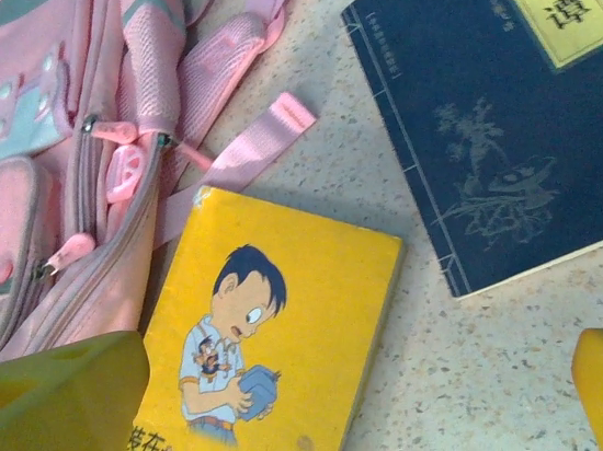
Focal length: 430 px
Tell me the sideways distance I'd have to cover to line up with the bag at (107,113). Left by 16.1 centimeters
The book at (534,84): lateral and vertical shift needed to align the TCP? Right by 8.3 centimeters, up by 3.0 centimeters
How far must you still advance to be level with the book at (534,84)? Approx. 13.3 centimeters
